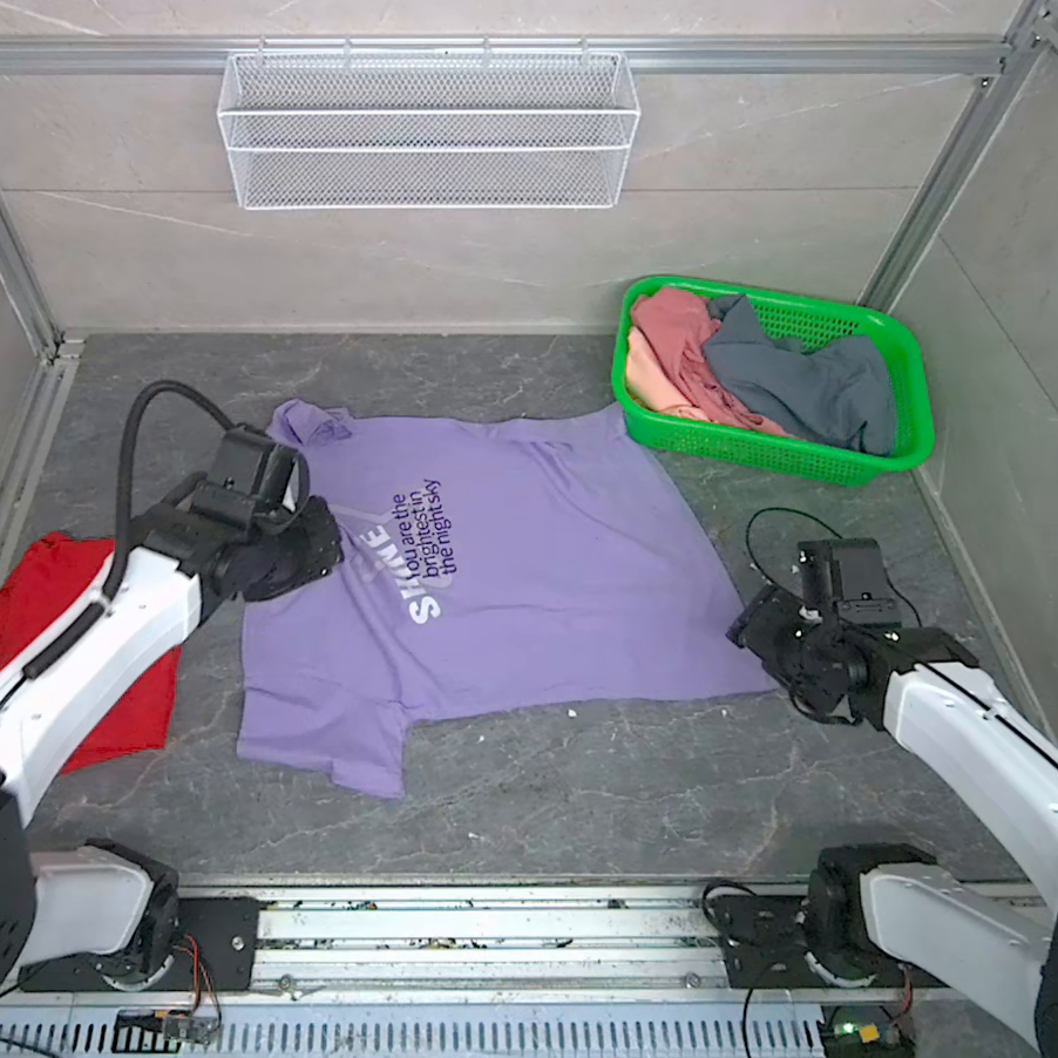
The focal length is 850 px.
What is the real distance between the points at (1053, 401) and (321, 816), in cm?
88.4
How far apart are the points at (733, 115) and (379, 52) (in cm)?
42.7
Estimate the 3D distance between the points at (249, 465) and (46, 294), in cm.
71.9
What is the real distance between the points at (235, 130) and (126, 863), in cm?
69.1
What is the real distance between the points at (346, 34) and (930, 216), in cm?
76.5
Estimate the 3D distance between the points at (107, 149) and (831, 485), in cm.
97.5
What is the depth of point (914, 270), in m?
1.153
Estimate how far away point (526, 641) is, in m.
0.926
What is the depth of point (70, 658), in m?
0.493
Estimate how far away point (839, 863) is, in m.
0.674
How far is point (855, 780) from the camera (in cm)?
84.2
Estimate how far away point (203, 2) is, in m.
0.902
